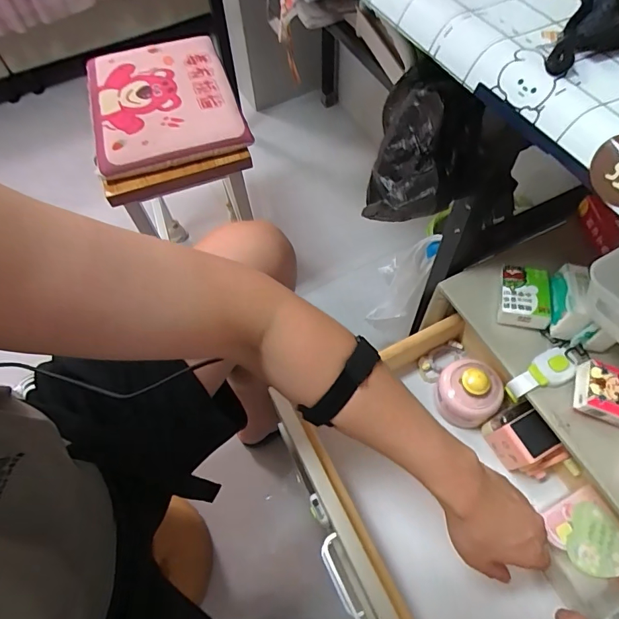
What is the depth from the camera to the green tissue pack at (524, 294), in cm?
51.4
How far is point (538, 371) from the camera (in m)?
0.474
